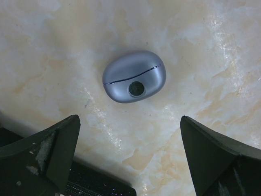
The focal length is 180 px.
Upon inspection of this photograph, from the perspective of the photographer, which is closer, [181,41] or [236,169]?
[236,169]

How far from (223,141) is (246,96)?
134mm

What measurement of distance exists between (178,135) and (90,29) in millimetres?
156

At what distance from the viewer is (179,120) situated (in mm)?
207

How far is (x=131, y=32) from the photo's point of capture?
0.18 meters

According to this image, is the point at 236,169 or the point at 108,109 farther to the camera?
the point at 108,109

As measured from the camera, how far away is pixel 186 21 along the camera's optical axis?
0.566 ft

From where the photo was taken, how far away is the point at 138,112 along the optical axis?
20.6 cm

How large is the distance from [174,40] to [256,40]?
8.1cm

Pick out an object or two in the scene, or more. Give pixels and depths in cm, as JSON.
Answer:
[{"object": "closed silver-blue oval case", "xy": [134, 76], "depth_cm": 16.4}]

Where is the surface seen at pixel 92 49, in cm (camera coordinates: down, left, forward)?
(-5.1, 4.0, 18.5)

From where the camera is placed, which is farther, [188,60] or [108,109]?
[108,109]

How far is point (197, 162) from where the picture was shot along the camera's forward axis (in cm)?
11.0

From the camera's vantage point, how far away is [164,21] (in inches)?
6.82

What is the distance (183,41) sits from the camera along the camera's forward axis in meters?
0.18

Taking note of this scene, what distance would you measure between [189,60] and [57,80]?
146mm

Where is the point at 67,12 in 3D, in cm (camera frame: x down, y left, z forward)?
(-8.5, 6.3, 17.4)

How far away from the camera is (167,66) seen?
0.615 feet
